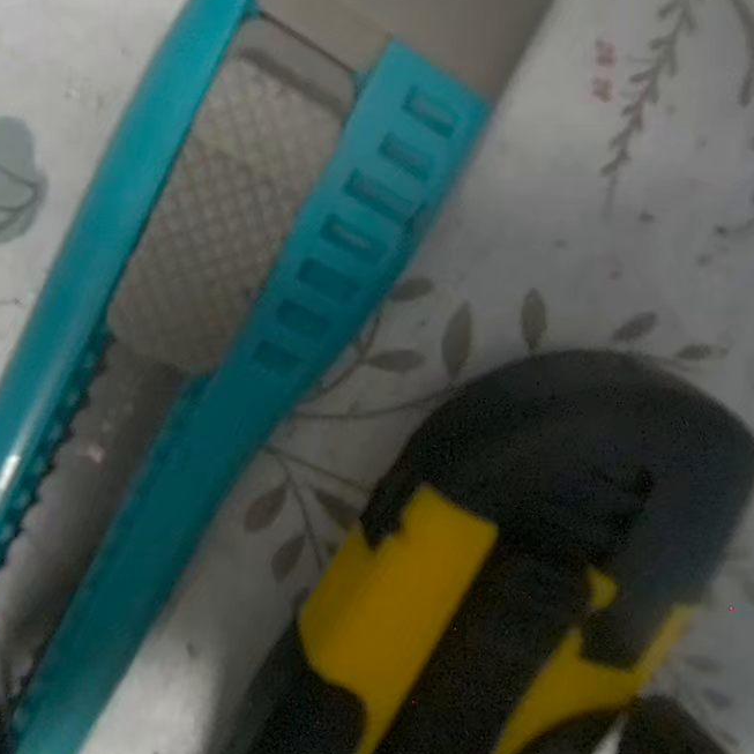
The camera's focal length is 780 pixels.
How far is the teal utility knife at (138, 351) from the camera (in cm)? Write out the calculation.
Physical size ≈ 2.9 cm
Opposite edges: (38, 297), (275, 425)
Size in pixels = √((275 − 38)² + (425 − 297)²) = 269 px
Depth = focal length × physical size / size in pixels = 780 × 2.9 / 269 = 8.4 cm
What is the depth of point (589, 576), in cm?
8.4
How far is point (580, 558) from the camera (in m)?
0.084
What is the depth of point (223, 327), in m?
0.084
